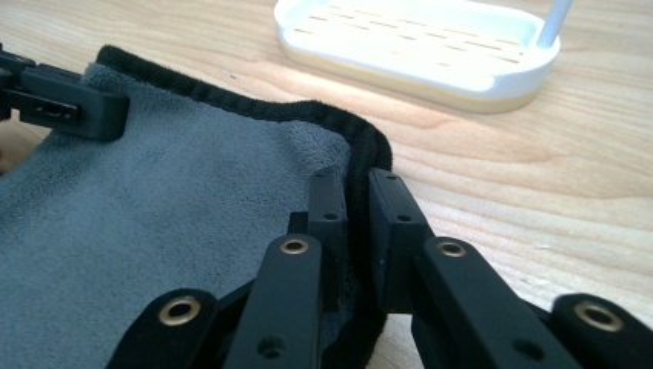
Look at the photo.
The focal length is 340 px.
Prompt: How far off is the surface at (290, 160) from the surface at (71, 246)? Measure in metres. Answer in a sentence.
Response: Measured point to point, the surface at (71, 246) and the surface at (290, 160) are 0.096 meters apart.

Prompt: Along the viewing direction, how far away is the surface at (458, 176)? Measure in metres. Answer in a sentence.
Response: In this image, the depth of the surface at (458, 176) is roughly 0.152 meters.

Prompt: Is the surface at (290, 160) or the surface at (578, 163) the nearer one? Answer in a sentence.
Response: Comparing how far the surface at (290, 160) and the surface at (578, 163) are from the camera, the nearer is the surface at (290, 160).

Prompt: What's the camera's distance to the surface at (573, 160)? Measure in metres. Answer in a sentence.
Response: The surface at (573, 160) appears at a camera distance of 0.151 meters.

Prompt: depth check: the surface at (60, 53) beyond the surface at (504, 189)?
Response: Yes.

Prompt: Can you estimate how far the surface at (504, 189) is from the surface at (458, 176)? Measure in metres. Answer in a sentence.
Response: The real-world distance between the surface at (458, 176) and the surface at (504, 189) is approximately 0.020 meters.

